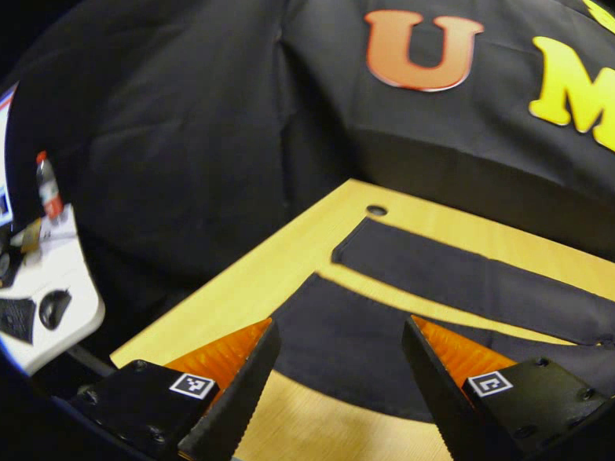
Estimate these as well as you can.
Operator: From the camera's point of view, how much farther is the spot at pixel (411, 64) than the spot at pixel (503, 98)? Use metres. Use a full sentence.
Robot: Subtracting the depth of the spot at pixel (503, 98) from that of the spot at pixel (411, 64) gives 0.074 m.
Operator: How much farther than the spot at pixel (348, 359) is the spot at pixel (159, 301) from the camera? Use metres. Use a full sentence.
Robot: Relative to the spot at pixel (348, 359), the spot at pixel (159, 301) is further back by 0.544 m.
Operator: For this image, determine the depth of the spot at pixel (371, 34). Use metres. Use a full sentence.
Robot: The image puts the spot at pixel (371, 34) at a depth of 0.448 m.
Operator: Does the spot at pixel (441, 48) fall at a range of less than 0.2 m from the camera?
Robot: No
